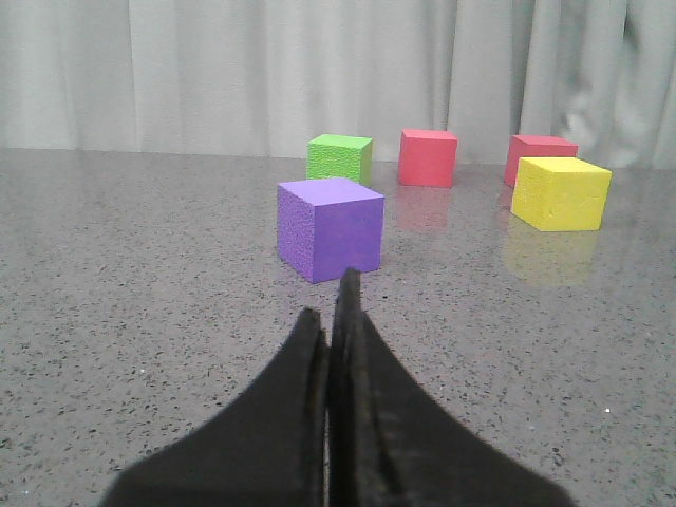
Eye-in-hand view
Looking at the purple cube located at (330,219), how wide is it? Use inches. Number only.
3.2
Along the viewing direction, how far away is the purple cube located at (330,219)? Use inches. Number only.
14.2
